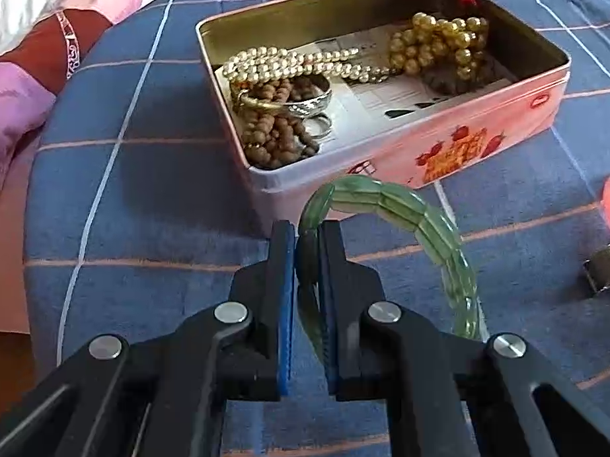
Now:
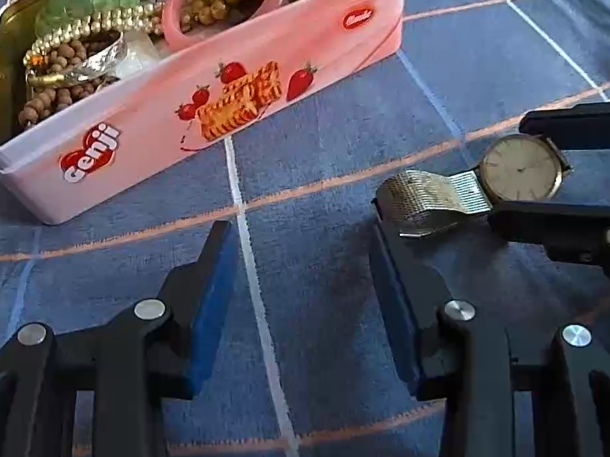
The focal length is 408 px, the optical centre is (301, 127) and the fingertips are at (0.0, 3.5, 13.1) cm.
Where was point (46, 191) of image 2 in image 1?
[291, 210]
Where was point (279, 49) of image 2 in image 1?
[491, 119]
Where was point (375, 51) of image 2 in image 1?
[540, 125]
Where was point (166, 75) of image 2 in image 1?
[418, 131]
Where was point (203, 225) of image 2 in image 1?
[425, 251]
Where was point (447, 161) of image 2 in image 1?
[590, 218]
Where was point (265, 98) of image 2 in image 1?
[470, 154]
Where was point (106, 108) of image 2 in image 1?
[370, 151]
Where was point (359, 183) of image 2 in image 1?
[537, 228]
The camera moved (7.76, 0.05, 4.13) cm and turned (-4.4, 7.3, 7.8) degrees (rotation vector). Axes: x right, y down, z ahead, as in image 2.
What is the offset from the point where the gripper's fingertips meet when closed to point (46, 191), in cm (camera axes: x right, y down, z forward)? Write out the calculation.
In image 1: (291, 210)
Lens distortion: too large to triangulate
Depth by eye ~ 13.4 cm
Right of the camera ~ -9.8 cm
Down from the camera ~ 2.5 cm
From the fingertips = (right, down, depth) - fingertips = (-9.8, 2.5, 13.4) - (0.0, 3.5, 13.1) = (-9.8, -1.0, 0.3) cm
Between the fingers? no
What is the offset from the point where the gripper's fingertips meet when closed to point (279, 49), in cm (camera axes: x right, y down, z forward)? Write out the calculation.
In image 1: (491, 119)
Lens distortion: too large to triangulate
Depth by eye ~ 15.8 cm
Right of the camera = (x - centre x) * depth / focal length = (279 - 301) * 15.8 / 408 = -0.9 cm
Down from the camera = (y - centre y) * depth / focal length = (49 - 127) * 15.8 / 408 = -3.0 cm
From the fingertips = (right, down, depth) - fingertips = (-0.9, -3.0, 15.8) - (0.0, 3.5, 13.1) = (-0.9, -6.5, 2.7) cm
Between the fingers? no
